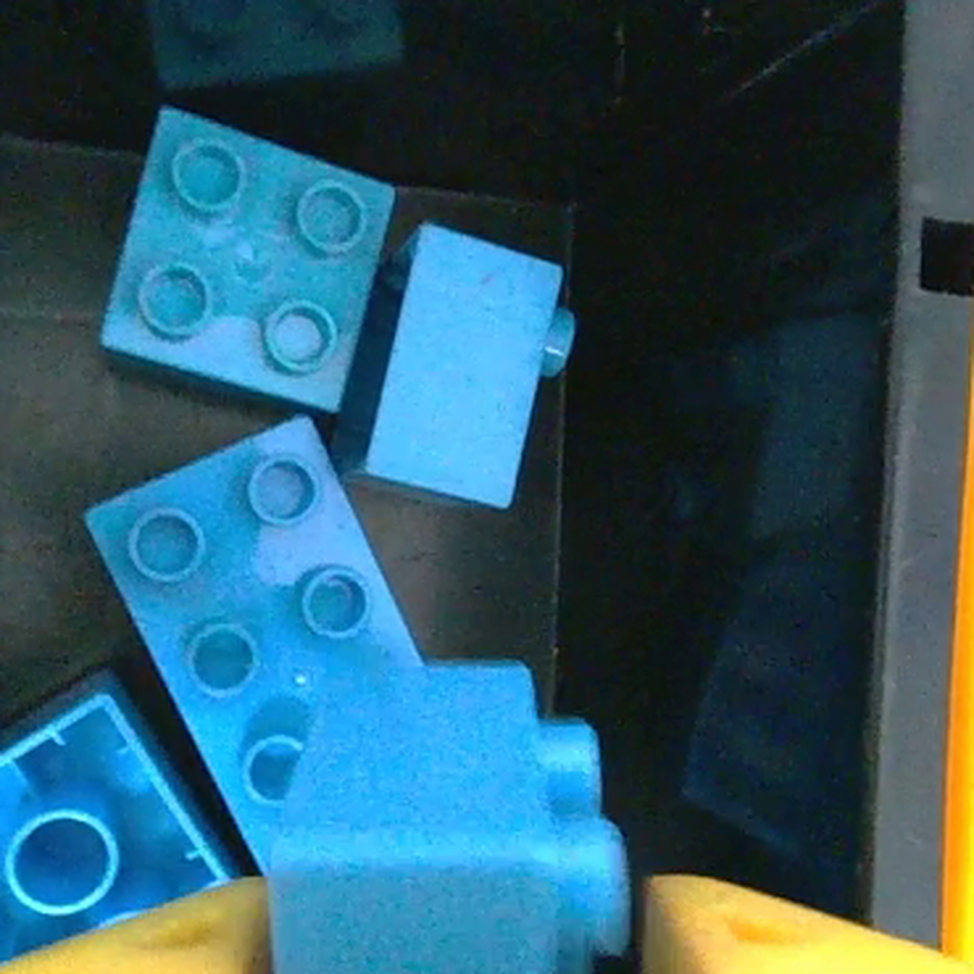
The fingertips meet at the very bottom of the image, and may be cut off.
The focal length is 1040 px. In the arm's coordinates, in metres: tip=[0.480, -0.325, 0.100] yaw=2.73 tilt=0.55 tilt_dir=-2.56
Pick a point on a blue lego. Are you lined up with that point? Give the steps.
Blue lego: at (435, 909)
Spot straight below the gripper: (467, 934)
Offset right in the picture ~ -0.011 m
Offset up in the picture ~ 0.012 m
Picture right, in the arm's axes = (cos(yaw), sin(yaw)) = (cos(2.73), sin(2.73)) = (-0.916, 0.400)
Picture up, in the arm's axes = (-sin(yaw), cos(yaw)) = (-0.400, -0.916)
Move = offset right * picture right + offset up * picture up = -0.011 * (-0.916, 0.400) + 0.012 * (-0.400, -0.916) = (0.005, -0.015) m
Goal = tip + move = (0.480, -0.325) + (0.005, -0.015) = (0.485, -0.340) m
Length of the move = sqrt(0.005**2 + (-0.015)**2) = 0.016 m
Lined up (within 0.02 m)? 0.016 < 0.02, so yes
